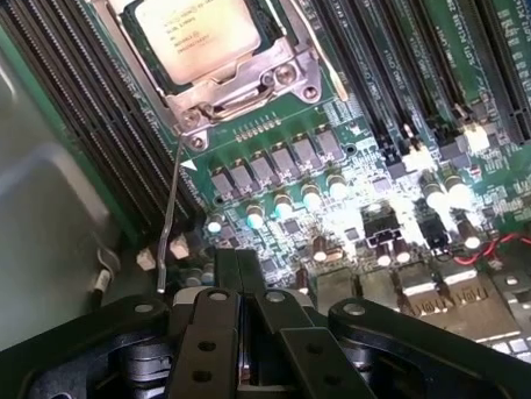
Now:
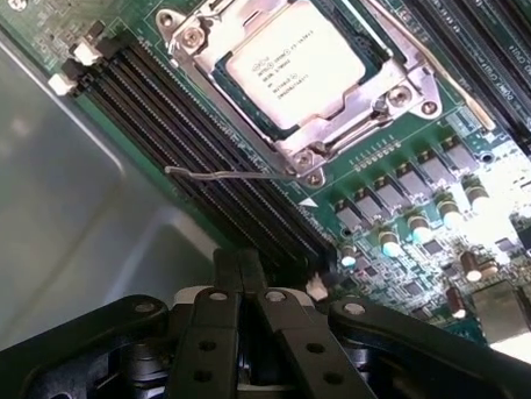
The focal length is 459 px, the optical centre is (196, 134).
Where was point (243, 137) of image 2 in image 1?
[140, 88]
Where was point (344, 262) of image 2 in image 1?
[210, 227]
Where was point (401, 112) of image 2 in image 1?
[285, 90]
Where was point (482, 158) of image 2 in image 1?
[347, 149]
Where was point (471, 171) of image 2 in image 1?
[335, 159]
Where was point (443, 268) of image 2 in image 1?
[297, 248]
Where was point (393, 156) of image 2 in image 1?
[272, 132]
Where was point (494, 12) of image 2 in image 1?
[377, 15]
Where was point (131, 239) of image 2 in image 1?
[7, 161]
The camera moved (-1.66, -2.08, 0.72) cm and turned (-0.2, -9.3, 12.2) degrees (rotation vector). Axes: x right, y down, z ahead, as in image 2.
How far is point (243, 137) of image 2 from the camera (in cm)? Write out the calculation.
Match in image 1: (140, 88)
Lens distortion: small
Corrected for the turn = (140, 88) rotated by (0.2, 9.3, -12.2) degrees = (206, 92)
Shift in y = 92 - 137 = -45 px
Pixels from centre = 92 - 134 = -42 px
Depth = (focal length × move down - pixels from centre × move ahead) / shift = (459 × (-2.08) - (-42) × 0.72) / (-45) = (-954.72 - (-30.24)) / (-45) = -924.48 / (-45) = 20.5 cm
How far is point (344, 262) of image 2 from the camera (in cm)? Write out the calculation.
Match in image 1: (210, 227)
Lens distortion: small
Corrected for the turn = (210, 227) rotated by (0.2, 9.3, -12.2) degrees = (305, 214)
Shift in y = 214 - 262 = -48 px
Pixels from centre = 214 - 134 = 80 px
Depth = (focal length × move down - pixels from centre × move ahead) / shift = (459 × (-2.08) - 80 × 0.72) / (-48) = (-954.72 - 57.6) / (-48) = -1012.32 / (-48) = 21.1 cm
